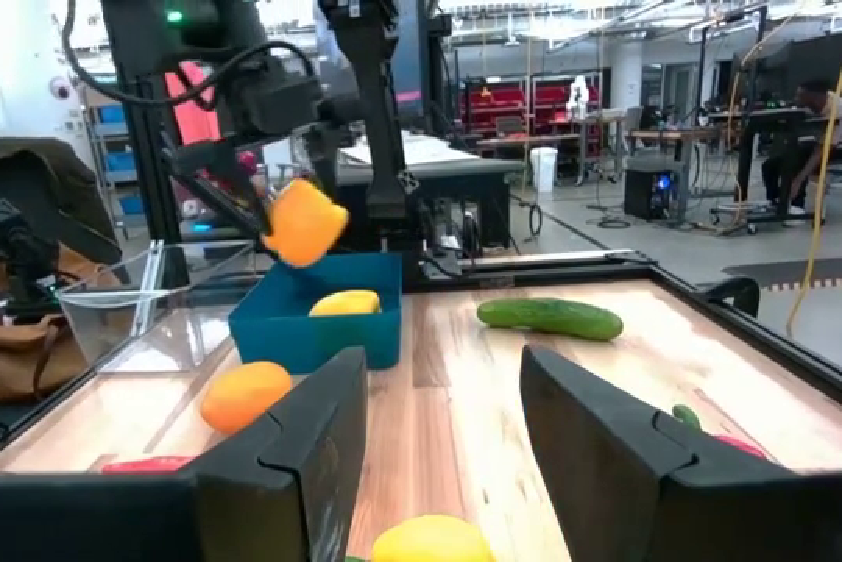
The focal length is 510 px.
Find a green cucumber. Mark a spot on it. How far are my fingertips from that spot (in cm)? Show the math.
Where the fingertips would meet: pixel (445, 370), depth ≈ 10.9 cm
Green cucumber: pixel (543, 314), depth ≈ 58.9 cm
Ahead = object depth - fingertip depth = 58.9 - 10.9 = 48.0 cm
Right of the fingertips ≈ 16.0 cm
Down from the fingertips ≈ 1.7 cm
Straight-line distance = √(ahead² + right² + down²) = √(48.0² + 16.0² + 1.7²) = 50.6 cm
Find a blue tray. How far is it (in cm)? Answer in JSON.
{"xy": [287, 337], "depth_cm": 52.7}
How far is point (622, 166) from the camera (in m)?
4.766
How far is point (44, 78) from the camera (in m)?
2.952
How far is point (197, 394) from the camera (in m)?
0.518
